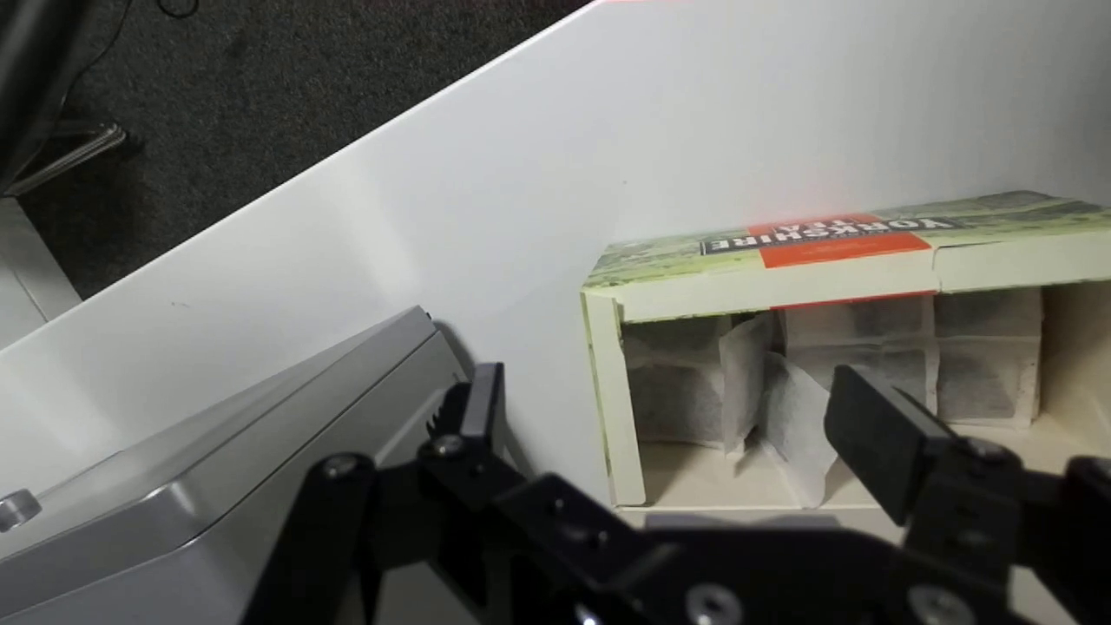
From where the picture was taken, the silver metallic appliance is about 238 mm away.
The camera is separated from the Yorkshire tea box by 364 mm.
